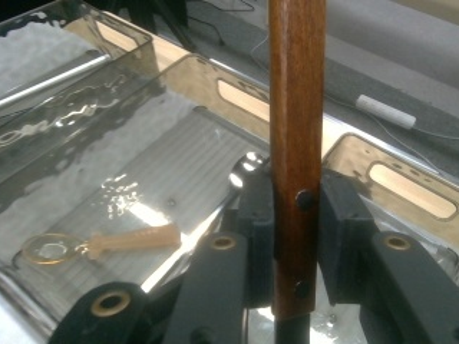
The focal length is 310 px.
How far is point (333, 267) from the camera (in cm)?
7.4
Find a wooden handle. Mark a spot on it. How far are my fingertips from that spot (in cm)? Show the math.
Where the fingertips would meet: pixel (289, 190), depth ≈ 11.2 cm
Wooden handle: pixel (157, 237), depth ≈ 27.8 cm
Forward = object depth - fingertip depth = 27.8 - 11.2 = 16.6 cm
Right of the fingertips ≈ -10.5 cm
Down from the fingertips ≈ 5.1 cm
Total distance = sqrt(forward^2 + right^2 + down^2) = sqrt(16.6^2 + (-10.5)^2 + 5.1^2) = 20.3 cm
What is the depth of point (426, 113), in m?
1.460
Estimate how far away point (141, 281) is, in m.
0.272
